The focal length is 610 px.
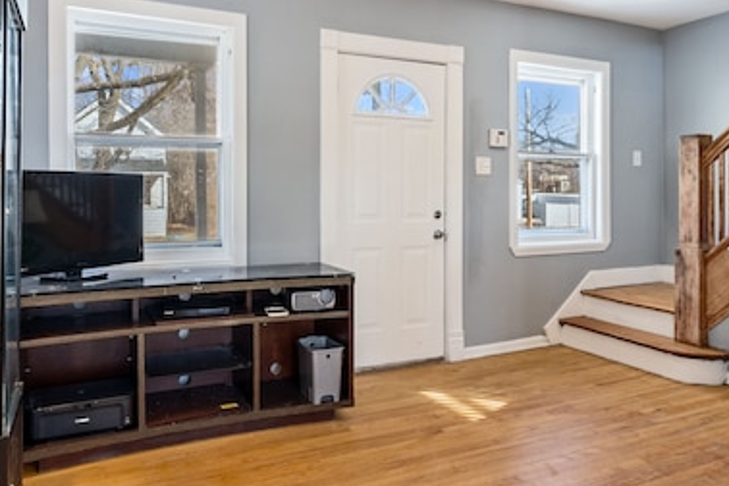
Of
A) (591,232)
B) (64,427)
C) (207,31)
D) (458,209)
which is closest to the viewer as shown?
(64,427)

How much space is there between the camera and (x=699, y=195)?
3.77 metres

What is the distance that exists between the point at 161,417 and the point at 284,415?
589 millimetres

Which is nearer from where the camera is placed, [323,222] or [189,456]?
[189,456]

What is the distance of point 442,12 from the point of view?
4.11 m

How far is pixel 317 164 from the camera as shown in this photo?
3796 mm

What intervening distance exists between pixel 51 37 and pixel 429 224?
248cm

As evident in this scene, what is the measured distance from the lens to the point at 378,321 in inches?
161

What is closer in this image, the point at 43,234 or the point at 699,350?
the point at 43,234

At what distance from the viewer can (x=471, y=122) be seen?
4.29 meters

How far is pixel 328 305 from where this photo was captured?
3.28 m

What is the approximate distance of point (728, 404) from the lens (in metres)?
3.42

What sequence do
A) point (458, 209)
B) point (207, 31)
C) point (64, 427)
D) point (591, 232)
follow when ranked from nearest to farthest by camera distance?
point (64, 427)
point (207, 31)
point (458, 209)
point (591, 232)

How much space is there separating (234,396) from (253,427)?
0.63ft

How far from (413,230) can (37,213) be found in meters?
2.25

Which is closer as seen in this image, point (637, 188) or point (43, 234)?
point (43, 234)

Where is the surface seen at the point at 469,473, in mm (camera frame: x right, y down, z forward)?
(447, 962, 2635)

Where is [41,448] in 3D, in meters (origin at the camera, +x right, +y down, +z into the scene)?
(-1.36, 0.86, 2.72)

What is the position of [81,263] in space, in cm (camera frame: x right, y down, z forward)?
(-130, 8, 290)

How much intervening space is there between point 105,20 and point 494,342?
3.27 m

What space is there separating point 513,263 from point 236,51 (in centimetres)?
248

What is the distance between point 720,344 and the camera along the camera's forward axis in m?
3.80

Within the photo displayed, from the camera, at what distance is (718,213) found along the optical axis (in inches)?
149
